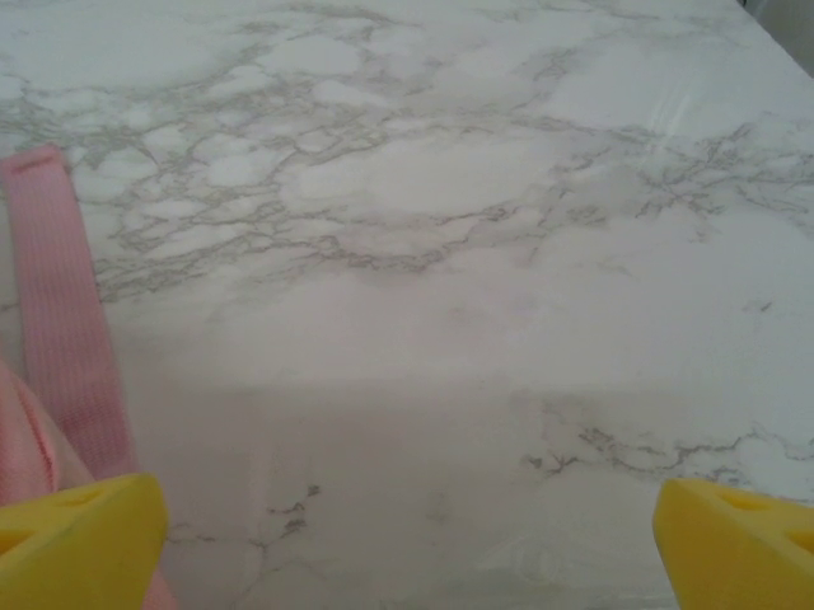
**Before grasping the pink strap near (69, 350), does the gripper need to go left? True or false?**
True

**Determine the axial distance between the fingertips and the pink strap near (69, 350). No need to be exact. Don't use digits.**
Three inches

